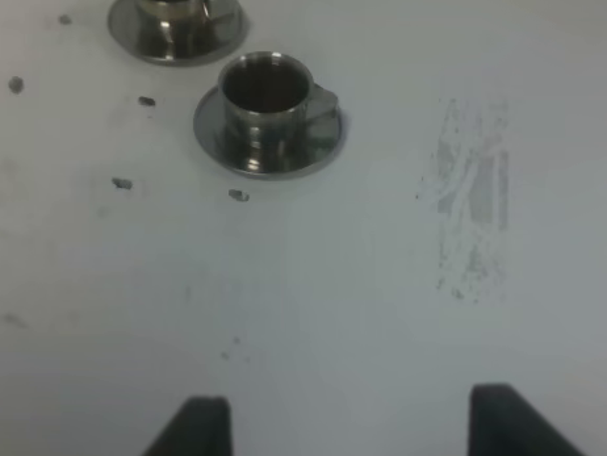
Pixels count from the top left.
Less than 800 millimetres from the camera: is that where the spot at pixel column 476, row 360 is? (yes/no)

yes

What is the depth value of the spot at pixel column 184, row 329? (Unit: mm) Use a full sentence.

The spot at pixel column 184, row 329 lies at roughly 416 millimetres from the camera.

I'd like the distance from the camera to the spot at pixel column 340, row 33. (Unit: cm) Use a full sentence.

From where the picture was taken, the spot at pixel column 340, row 33 is about 58.6 centimetres away.

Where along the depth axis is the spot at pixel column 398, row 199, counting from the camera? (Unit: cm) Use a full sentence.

The z-distance from the camera to the spot at pixel column 398, row 199 is 48.2 centimetres.

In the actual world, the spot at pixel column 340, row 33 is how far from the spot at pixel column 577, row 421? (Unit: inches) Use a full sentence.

The real-world distance between the spot at pixel column 340, row 33 and the spot at pixel column 577, row 421 is approximately 12.8 inches.

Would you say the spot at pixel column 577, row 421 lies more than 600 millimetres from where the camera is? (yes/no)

no

